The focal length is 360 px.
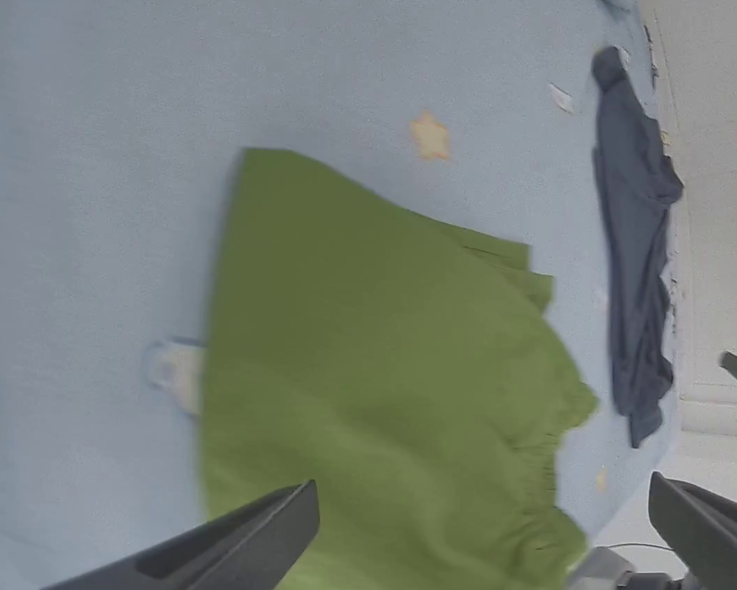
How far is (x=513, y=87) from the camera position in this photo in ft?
0.99

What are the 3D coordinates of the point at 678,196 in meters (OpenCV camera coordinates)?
(0.662, -0.234, 0.585)

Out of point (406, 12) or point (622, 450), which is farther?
point (622, 450)

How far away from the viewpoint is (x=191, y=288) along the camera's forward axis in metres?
0.16

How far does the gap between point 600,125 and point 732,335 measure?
1.842 feet

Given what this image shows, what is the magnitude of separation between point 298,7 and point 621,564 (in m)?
0.68

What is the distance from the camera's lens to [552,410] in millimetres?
221

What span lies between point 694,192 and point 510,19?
669 mm

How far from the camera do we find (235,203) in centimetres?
17.0

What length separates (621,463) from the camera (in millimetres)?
409

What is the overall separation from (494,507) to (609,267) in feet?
1.19

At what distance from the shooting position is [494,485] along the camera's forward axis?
20.4cm

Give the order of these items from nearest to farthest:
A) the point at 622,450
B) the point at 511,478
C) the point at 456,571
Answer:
the point at 456,571 → the point at 511,478 → the point at 622,450

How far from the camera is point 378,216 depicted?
185 mm

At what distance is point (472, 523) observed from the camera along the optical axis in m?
0.18

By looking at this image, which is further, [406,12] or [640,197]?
[640,197]

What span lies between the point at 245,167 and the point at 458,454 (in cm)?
18.7

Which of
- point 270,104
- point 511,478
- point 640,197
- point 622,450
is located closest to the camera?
point 270,104

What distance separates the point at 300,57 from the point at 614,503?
0.62 m

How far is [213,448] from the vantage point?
0.483 feet

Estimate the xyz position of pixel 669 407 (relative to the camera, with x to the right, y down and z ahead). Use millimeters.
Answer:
(602, 239, 547)

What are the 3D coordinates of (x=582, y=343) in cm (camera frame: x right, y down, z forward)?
(23.5, 5.5, 35.0)

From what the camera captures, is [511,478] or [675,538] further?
[511,478]
